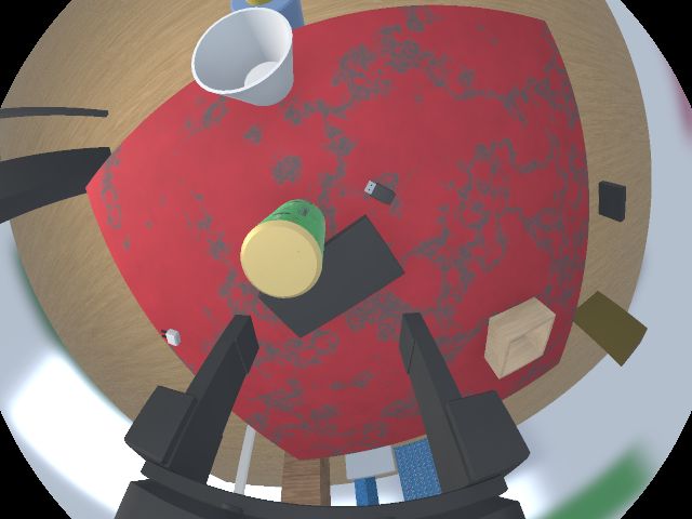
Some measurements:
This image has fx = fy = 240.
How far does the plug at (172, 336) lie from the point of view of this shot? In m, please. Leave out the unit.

0.323

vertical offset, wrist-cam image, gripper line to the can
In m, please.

0.021 up

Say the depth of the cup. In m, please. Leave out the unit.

0.176

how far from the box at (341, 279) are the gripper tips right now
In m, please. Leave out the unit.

0.182

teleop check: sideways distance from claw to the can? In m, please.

0.033 left

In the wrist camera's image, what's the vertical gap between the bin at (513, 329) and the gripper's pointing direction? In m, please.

0.150 down

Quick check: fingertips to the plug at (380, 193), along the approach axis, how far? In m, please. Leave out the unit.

0.187

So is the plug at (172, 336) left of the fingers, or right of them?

left

